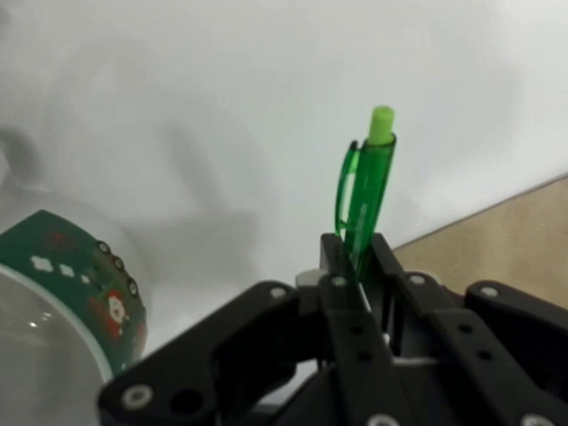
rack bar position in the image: Not in this picture.
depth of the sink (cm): Can't see any sink.
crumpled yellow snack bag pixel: Crumpled yellow snack bag not found.
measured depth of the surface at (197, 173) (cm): 22
